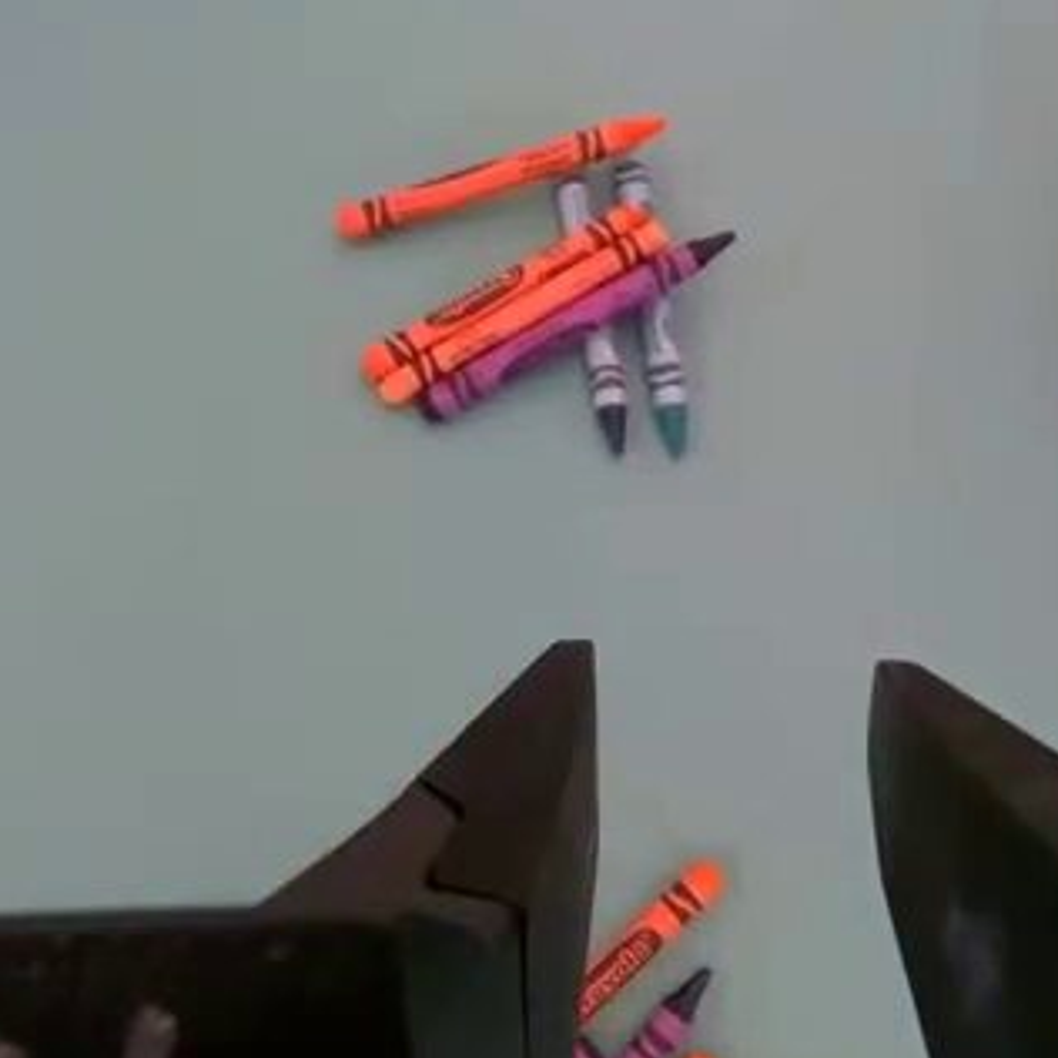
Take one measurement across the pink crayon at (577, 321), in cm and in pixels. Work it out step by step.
Real size: about 9.4 cm
Opposite edges: (422, 412), (729, 234)
Apparent size = sqrt((729 - 422)^2 + (412 - 234)^2) = 355 px
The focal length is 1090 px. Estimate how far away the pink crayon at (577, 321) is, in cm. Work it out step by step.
Distance = focal length * real size / apparent size = 1090 * 9.4 / 355 = 28.9 cm
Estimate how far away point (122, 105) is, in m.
0.308
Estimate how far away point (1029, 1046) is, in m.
0.073
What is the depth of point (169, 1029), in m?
0.035
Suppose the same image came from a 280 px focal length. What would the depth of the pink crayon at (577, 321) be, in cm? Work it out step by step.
Distance = focal length * real size / apparent size = 280 * 9.4 / 355 = 7.4 cm
